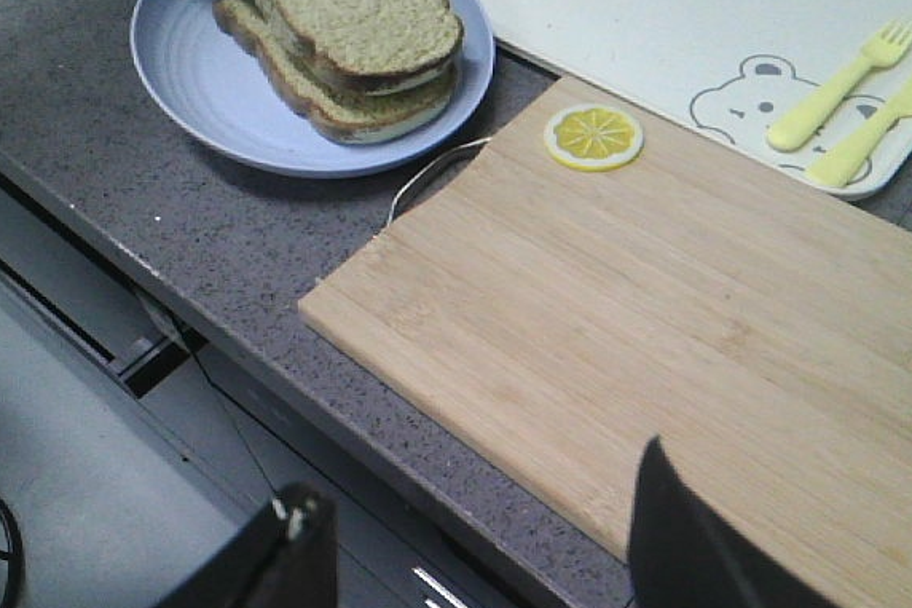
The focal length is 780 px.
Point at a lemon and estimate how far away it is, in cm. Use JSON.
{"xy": [592, 138], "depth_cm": 46.7}
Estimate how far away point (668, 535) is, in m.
0.095
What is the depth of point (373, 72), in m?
0.456
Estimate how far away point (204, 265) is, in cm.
44.4
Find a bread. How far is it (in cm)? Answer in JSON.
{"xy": [345, 115], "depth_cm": 47.7}
